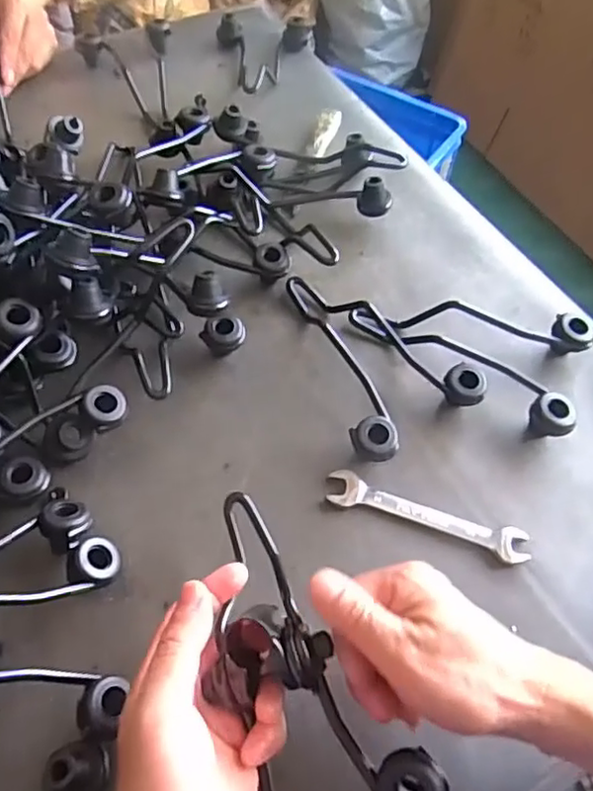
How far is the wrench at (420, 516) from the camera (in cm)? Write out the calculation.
Edges: (330, 493), (530, 560)
True size parallel to the image plane ≈ 15.0 cm
Size in pixels = √((530 − 330)² + (560 − 493)²) = 211 px
Focal length ≈ 630 px
Depth = focal length × true size / size in pixels = 630 × 15.0 / 211 = 44.8 cm
